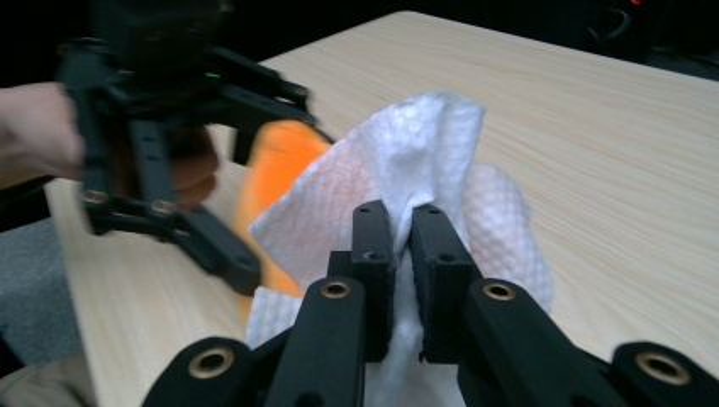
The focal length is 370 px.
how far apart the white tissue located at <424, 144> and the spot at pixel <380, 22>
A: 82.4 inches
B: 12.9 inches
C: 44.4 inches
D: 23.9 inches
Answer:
D: 23.9 inches
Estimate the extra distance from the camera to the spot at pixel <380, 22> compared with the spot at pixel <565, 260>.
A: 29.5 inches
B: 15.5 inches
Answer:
B: 15.5 inches
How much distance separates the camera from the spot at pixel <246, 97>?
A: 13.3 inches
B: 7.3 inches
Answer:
B: 7.3 inches
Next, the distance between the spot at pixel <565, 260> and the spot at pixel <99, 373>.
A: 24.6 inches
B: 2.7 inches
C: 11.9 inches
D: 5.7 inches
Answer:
C: 11.9 inches
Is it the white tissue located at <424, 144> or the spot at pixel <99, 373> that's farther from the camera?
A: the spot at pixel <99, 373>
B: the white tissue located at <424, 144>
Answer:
A: the spot at pixel <99, 373>
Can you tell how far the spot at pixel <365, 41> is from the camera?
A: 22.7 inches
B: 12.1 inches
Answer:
A: 22.7 inches
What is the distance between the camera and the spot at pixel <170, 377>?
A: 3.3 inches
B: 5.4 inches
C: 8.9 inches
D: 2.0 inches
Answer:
D: 2.0 inches
